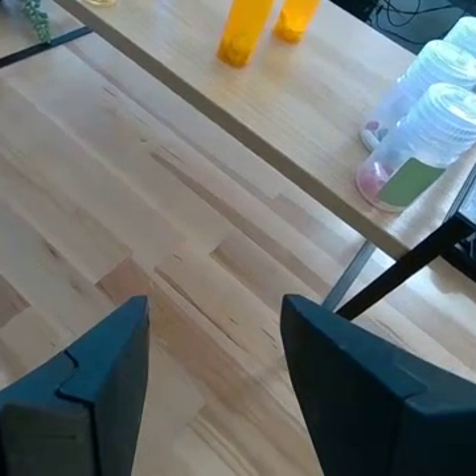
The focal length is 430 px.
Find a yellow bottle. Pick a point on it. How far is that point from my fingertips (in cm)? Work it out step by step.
Where the fingertips would meet: at (223, 311), depth ≈ 10.9 cm
Yellow bottle: at (242, 31), depth ≈ 25.9 cm
Ahead = object depth - fingertip depth = 25.9 - 10.9 = 15.0 cm
Right of the fingertips ≈ 2.6 cm
Down from the fingertips ≈ -14.4 cm
Total distance = √(ahead² + right² + down²) = √(15.0² + 2.6² + (-14.4)²) = 21.0 cm
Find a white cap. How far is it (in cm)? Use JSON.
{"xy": [474, 33], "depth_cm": 24.4}
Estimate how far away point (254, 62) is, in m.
0.28
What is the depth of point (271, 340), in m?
0.34
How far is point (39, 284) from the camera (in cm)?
31.9
